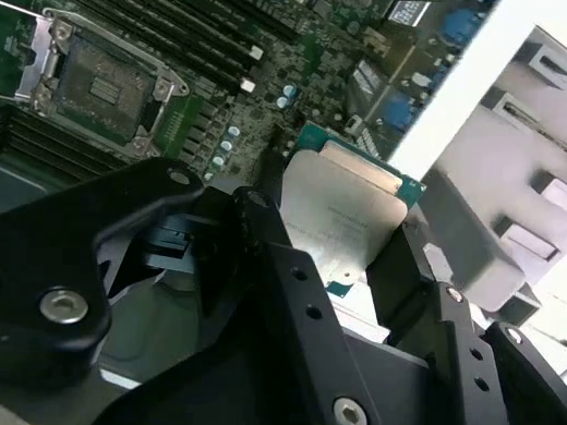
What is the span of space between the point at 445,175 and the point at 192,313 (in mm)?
220

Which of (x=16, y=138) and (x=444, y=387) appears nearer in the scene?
(x=444, y=387)

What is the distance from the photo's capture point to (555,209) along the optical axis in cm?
35.0

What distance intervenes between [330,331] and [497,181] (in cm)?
31.9

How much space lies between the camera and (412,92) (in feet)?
0.64

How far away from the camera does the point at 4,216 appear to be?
0.07m

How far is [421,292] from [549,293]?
35.4 cm

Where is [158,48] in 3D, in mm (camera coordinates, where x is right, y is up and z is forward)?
(-84, 111, 299)

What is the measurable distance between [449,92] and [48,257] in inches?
5.58

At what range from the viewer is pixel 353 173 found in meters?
0.14

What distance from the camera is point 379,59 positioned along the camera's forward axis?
235 mm

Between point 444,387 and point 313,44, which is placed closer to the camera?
point 444,387

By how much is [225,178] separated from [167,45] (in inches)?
4.01

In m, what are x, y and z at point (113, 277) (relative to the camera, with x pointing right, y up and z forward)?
(-0.035, -0.014, 0.091)

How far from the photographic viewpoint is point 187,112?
31.9cm

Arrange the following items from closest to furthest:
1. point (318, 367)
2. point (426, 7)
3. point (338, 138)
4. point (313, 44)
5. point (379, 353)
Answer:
point (318, 367) < point (379, 353) < point (338, 138) < point (426, 7) < point (313, 44)

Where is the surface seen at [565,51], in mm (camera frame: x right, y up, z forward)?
(199, 114, 296)

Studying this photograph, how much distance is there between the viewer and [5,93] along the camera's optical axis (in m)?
0.32

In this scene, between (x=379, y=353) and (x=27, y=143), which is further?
(x=27, y=143)

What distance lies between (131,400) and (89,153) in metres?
0.31

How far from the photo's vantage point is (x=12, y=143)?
331 mm

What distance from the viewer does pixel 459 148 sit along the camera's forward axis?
333 mm

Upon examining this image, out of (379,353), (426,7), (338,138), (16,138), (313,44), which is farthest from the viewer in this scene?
(16,138)
